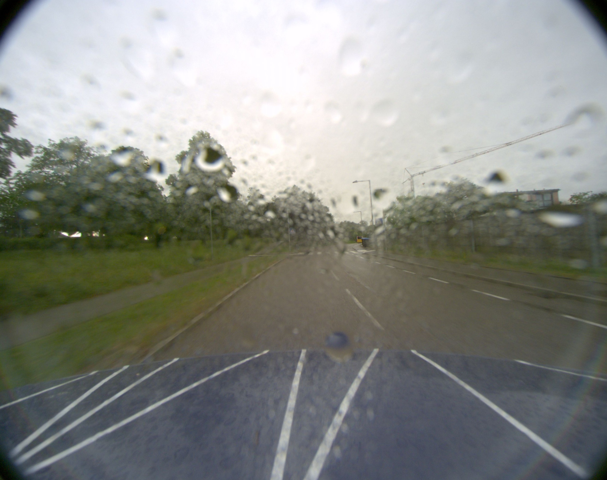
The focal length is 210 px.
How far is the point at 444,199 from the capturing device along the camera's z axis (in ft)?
52.3

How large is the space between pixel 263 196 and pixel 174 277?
5606 centimetres

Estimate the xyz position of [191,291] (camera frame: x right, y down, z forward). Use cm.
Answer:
(-385, 166, 725)

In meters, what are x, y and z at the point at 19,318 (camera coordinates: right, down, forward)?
(-6.56, 1.75, 4.91)

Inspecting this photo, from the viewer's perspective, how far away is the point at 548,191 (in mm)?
30371

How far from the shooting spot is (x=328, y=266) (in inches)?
528

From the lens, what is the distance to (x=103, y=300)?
670 cm

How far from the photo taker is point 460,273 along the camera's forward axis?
8.88 meters

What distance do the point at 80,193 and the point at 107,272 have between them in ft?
45.1

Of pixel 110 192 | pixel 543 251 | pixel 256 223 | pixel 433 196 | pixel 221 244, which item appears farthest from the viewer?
pixel 256 223

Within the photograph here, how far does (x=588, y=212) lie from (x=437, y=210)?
29.7 feet

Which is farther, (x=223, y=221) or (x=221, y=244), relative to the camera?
(x=221, y=244)

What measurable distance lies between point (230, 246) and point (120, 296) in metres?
23.9

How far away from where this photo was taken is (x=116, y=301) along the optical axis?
6.56m

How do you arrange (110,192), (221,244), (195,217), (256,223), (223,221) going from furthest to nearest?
(256,223) → (221,244) → (223,221) → (195,217) → (110,192)

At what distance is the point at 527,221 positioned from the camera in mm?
9179

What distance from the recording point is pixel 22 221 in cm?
3256

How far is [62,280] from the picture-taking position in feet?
22.3

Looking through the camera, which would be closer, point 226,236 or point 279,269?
point 279,269

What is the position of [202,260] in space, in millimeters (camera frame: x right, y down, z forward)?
(-7135, 1273, 14898)

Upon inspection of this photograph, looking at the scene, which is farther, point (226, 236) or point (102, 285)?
point (226, 236)

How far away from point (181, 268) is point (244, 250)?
15694 mm

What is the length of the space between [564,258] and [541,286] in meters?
3.19
